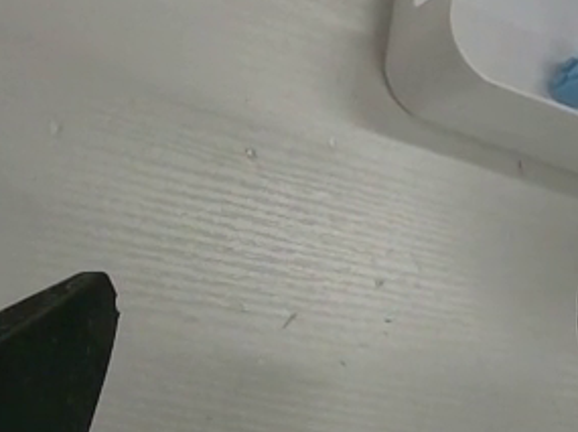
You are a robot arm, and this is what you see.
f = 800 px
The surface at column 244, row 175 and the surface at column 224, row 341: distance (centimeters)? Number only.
4
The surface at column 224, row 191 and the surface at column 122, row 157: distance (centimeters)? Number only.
3
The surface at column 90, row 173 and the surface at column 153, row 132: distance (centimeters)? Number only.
2
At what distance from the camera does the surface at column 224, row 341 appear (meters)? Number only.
0.20
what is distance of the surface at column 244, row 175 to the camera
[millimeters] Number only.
211
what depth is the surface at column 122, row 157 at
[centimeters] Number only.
20
